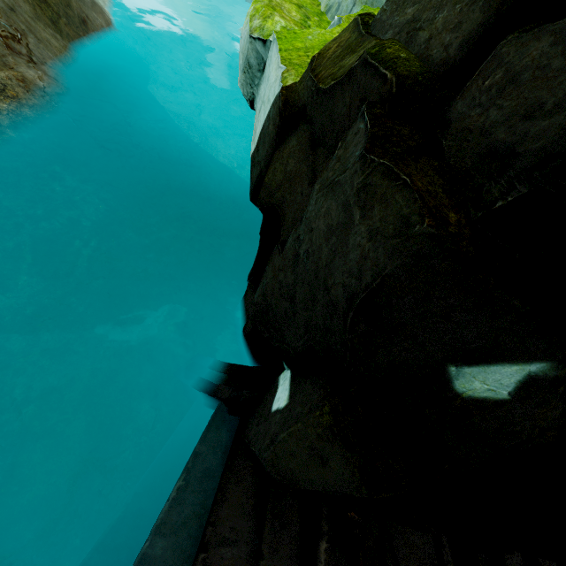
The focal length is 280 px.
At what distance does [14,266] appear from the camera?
422cm

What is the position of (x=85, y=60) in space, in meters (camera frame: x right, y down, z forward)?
(-4.74, -5.33, 6.79)

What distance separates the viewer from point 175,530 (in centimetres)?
297

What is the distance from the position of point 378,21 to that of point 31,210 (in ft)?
18.5

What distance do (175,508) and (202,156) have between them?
6.79 m

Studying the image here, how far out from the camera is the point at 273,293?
2.93 metres

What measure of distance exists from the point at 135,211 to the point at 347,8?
5.57 m

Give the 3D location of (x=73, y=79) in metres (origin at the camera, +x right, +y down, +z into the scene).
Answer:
(-4.67, -4.55, 6.32)

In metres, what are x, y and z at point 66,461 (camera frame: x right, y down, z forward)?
(-2.60, 2.14, 3.40)

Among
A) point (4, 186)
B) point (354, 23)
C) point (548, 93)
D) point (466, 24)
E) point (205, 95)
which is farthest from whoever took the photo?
point (205, 95)

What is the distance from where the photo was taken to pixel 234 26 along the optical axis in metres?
10.4

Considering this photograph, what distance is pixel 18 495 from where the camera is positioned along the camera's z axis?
3.10 meters

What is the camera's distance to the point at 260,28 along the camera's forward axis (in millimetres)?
4559

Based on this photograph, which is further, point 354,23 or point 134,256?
point 134,256

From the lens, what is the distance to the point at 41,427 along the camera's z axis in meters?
3.48

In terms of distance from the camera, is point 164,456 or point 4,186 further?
point 4,186

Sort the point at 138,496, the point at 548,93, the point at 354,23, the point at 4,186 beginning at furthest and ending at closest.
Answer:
the point at 4,186 > the point at 138,496 > the point at 354,23 > the point at 548,93

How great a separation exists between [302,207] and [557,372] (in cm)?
228

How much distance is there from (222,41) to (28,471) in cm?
1265

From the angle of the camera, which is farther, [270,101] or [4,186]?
[4,186]

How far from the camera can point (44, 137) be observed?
534 cm

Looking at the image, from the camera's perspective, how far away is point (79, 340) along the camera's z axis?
409cm

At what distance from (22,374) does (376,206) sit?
475cm
